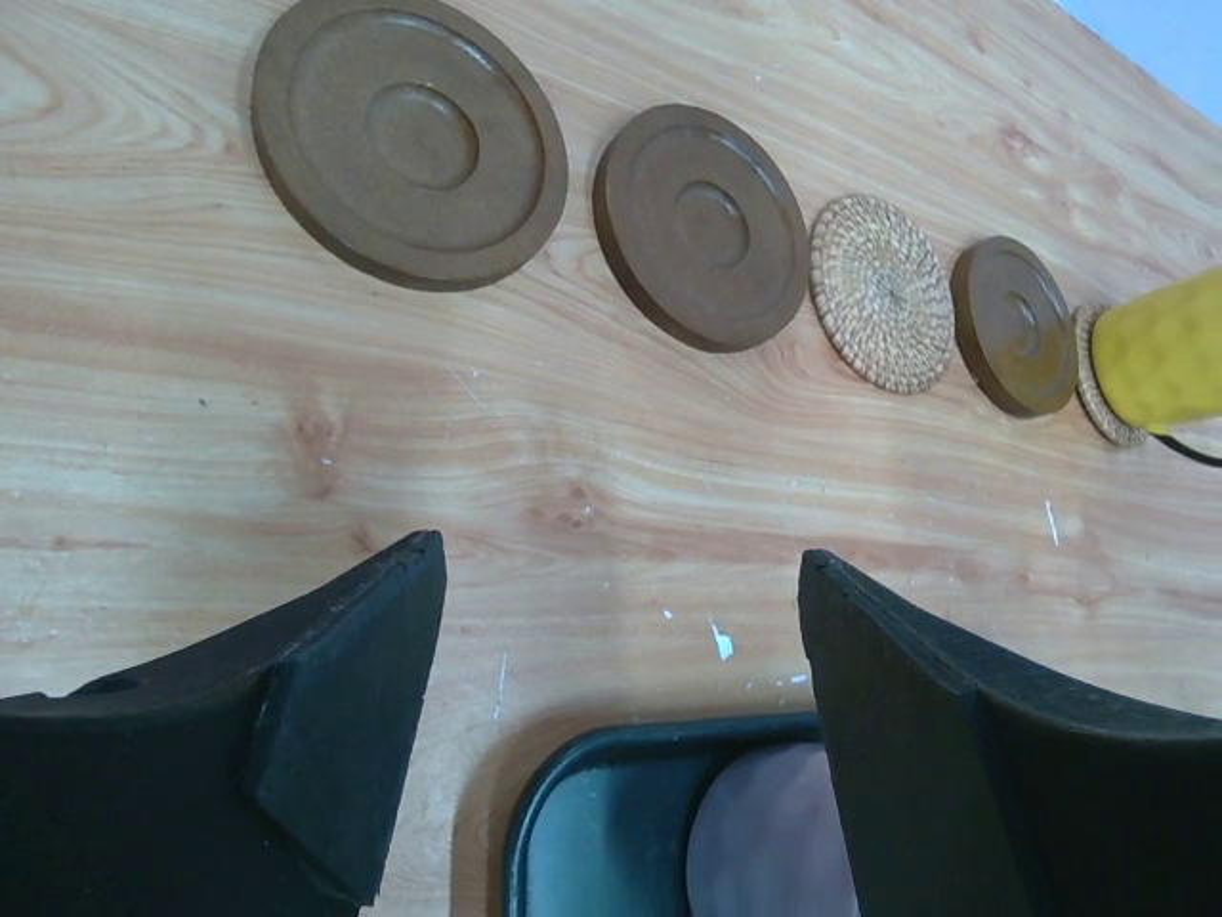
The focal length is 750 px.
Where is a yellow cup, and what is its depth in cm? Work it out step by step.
Position in the image: (1175, 350)
Edge pixels: (1156, 291), (1156, 432)
Size in the image = 432 - 291 = 141 px
Real size ~ 8.8 cm
Depth = focal length * real size / size in the image = 750 * 8.8 / 141 = 46.8 cm
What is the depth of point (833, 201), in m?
0.38
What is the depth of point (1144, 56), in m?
0.62
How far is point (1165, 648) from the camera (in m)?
0.47
